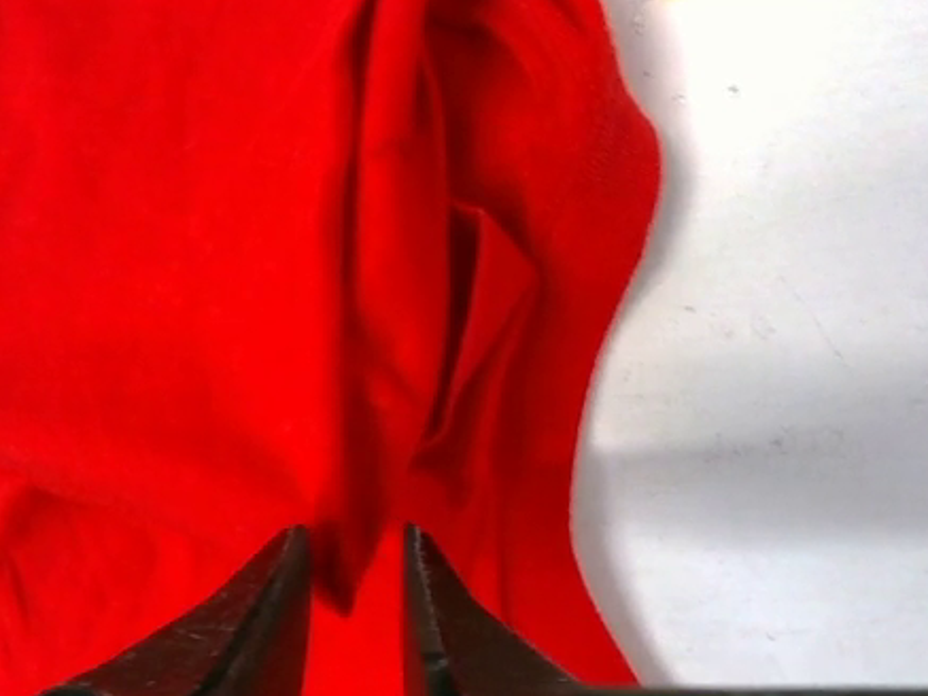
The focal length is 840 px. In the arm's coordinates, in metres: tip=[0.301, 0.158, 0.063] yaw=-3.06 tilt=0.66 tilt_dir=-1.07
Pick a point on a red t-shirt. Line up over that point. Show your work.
Red t-shirt: pixel (69, 262)
Where the gripper would land: (394, 506)
Error right in the picture ≈ -0.082 m
Error up in the picture ≈ 0.048 m
Picture right, in the arm's axes = (cos(yaw), sin(yaw)) = (cos(-3.06), sin(-3.06)) = (-0.997, -0.082)
Picture up, in the arm's axes = (-sin(yaw), cos(yaw)) = (0.082, -0.997)
Move = error right × picture right + error up × picture up = -0.082 × (-0.997, -0.082) + 0.048 × (0.082, -0.997) = (0.086, -0.041) m
Target = tip + move = (0.301, 0.158) + (0.086, -0.041) = (0.387, 0.117) m
Length of the move = √(0.086² + (-0.041)²) = 0.095 m
Lined up to begin with (within 0.02 m)? 0.095 ≥ 0.02, so no
